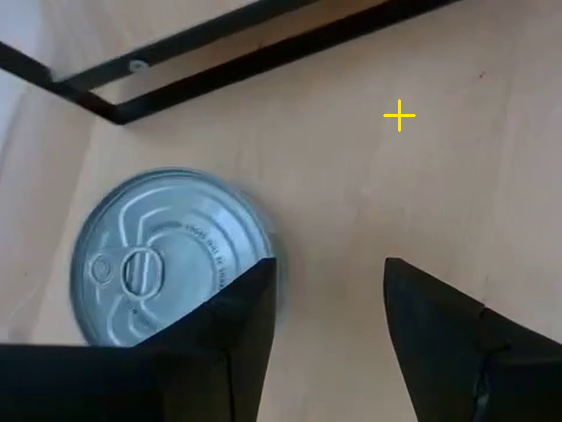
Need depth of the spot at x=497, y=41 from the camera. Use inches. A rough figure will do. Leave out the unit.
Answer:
6
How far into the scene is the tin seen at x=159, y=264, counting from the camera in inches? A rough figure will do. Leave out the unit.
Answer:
6
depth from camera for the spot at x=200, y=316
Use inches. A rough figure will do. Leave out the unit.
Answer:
3
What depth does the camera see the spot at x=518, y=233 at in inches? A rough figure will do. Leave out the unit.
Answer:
6
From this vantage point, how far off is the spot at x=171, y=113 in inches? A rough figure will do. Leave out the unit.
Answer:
7
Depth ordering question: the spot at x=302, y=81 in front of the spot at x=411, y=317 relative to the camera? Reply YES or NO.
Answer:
NO.
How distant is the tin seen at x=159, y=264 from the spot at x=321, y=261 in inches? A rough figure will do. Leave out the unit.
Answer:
3
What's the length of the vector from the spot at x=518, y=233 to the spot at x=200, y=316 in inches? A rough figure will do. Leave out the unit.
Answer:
6
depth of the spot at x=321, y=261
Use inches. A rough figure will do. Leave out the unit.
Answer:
7
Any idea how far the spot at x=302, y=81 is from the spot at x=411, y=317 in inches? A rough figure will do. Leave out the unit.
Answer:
5
